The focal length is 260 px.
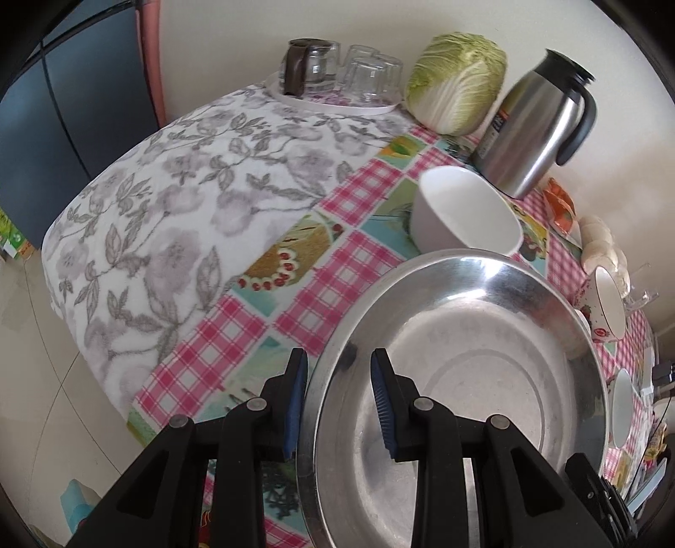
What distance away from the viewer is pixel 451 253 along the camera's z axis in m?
0.14

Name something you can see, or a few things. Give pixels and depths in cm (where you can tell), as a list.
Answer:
- large steel basin (473, 380): 13.9 cm
- plain white bowl (460, 211): 25.7 cm
- steel thermos jug (536, 127)
- cabbage (456, 89): 26.7 cm
- floral cloth (169, 202): 23.2 cm

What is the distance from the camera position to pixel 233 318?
7.57 inches

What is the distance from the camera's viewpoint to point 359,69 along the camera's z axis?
30.6 cm

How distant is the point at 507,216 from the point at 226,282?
0.901 feet

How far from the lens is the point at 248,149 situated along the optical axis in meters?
0.28

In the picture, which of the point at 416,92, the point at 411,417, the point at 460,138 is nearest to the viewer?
the point at 411,417

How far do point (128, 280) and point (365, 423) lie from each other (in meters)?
0.24

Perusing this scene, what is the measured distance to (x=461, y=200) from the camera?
0.25 meters

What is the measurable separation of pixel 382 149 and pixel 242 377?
32.7cm

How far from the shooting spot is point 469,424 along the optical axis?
0.07 metres

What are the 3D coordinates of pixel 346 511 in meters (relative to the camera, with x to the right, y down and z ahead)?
(0.005, 0.107, 0.091)

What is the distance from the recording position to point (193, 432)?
0.208ft

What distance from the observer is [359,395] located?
129mm

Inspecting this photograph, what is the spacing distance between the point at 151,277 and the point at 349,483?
0.740 ft

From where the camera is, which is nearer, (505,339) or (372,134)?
(505,339)

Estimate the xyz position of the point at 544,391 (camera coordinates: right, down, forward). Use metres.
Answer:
(0.155, 0.076, 0.136)

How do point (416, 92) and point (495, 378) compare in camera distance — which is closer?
point (495, 378)
